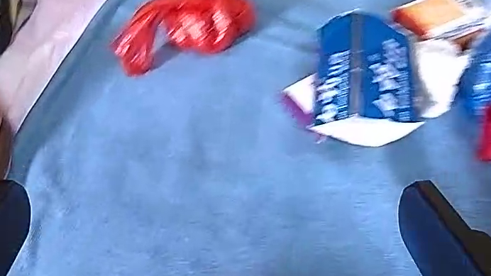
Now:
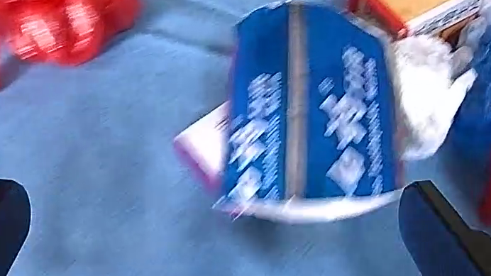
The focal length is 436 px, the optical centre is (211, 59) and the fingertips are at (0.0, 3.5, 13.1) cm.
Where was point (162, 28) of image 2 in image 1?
[268, 34]
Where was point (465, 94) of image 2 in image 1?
[463, 71]
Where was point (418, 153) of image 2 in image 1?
[433, 110]
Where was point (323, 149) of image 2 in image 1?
[371, 90]
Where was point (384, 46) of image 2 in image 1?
[411, 43]
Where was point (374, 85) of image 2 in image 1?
[405, 61]
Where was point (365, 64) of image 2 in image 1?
[399, 48]
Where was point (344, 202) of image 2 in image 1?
[385, 123]
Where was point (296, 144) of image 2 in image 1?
[356, 88]
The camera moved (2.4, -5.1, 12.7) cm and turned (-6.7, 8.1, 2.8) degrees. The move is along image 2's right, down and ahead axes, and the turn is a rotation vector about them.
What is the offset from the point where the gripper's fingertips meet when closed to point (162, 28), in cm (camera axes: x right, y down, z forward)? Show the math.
In image 1: (268, 34)
Lens distortion: small
Without the rotation = (268, 34) rotated by (6.7, -8.1, -2.8) degrees = (204, -19)
Shift in y = -19 − 28 = -47 px
Pixels from centre = -19 − 59 = -78 px
Depth = (focal length × move down − pixels from centre × move ahead) ÷ shift = (436 × (-5.1) − (-78) × 12.7) ÷ (-47) = (-2223.6 − (-990.6)) ÷ (-47) = -1233 ÷ (-47) = 26.2 cm
Right of the camera = (x − centre x) × depth ÷ focal length = (162 − 211) × 26.2 ÷ 436 = -2.9 cm
Down from the camera = (y − centre y) × depth ÷ focal length = (28 − 59) × 26.2 ÷ 436 = -1.9 cm
Offset = (right, down, depth) − fingertips = (-2.9, -1.9, 26.2) − (0.0, 3.5, 13.1) = (-2.9, -5.4, 13.1) cm
Between the fingers? no
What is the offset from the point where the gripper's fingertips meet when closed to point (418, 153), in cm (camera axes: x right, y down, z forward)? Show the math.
In image 1: (433, 110)
Lens distortion: significant, but it mostly cancels in the depth
Without the rotation = (433, 110) rotated by (6.7, -8.1, -2.8) degrees = (360, 49)
Shift in y = 49 − 153 = -104 px
Pixels from centre = 49 − 59 = -10 px
Depth = (focal length × move down − pixels from centre × move ahead) ÷ shift = (436 × (-5.1) − (-10) × 12.7) ÷ (-104) = (-2223.6 − (-127)) ÷ (-104) = -2096.6 ÷ (-104) = 20.2 cm
Right of the camera ≈ 10.6 cm
Down from the camera ≈ 4.8 cm
Offset = (right, down, depth) − fingertips = (10.6, 4.8, 20.2) − (0.0, 3.5, 13.1) = (10.6, 1.3, 7.1) cm
Between the fingers? no
